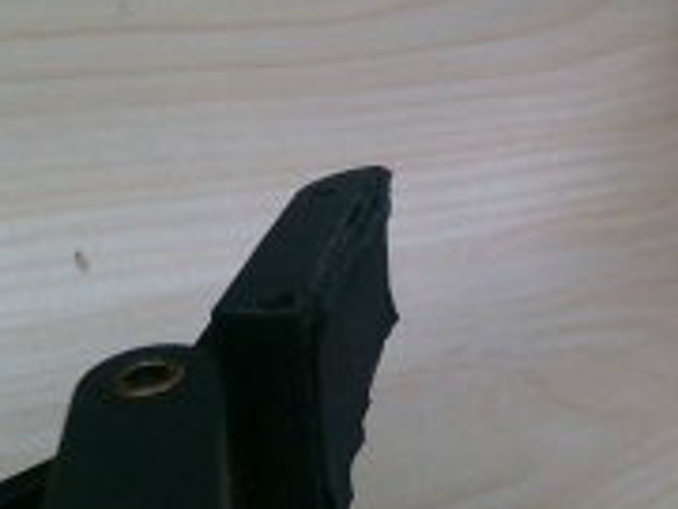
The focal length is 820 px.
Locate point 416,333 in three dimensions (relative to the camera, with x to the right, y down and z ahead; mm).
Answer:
(18, 18, 192)

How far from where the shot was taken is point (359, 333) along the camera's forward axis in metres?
0.09

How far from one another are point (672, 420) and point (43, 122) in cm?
16.7

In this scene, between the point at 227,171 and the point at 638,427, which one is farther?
the point at 227,171

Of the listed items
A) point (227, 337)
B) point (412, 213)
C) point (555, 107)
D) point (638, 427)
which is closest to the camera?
point (227, 337)

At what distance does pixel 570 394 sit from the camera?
0.19 m

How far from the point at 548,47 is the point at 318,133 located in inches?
3.07

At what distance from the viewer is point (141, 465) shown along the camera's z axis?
0.07 metres

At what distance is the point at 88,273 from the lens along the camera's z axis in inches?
7.67

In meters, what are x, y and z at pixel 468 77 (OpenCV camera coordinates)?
(0.037, -0.051, 0.231)

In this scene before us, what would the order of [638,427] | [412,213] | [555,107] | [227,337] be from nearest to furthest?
[227,337], [638,427], [412,213], [555,107]

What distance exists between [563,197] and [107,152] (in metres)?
0.12

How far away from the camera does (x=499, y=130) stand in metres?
0.22

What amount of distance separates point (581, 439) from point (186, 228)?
0.340 ft

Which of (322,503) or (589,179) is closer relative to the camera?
(322,503)

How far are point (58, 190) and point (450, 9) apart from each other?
0.392ft

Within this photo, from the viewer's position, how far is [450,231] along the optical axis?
20.6 cm

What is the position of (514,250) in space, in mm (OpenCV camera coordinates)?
(45, -1, 204)

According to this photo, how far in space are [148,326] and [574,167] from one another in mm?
115

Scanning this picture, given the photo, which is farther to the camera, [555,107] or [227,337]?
[555,107]

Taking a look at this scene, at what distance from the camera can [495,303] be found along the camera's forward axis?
0.647 ft

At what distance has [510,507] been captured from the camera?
17.5 centimetres

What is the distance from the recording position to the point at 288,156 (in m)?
0.21
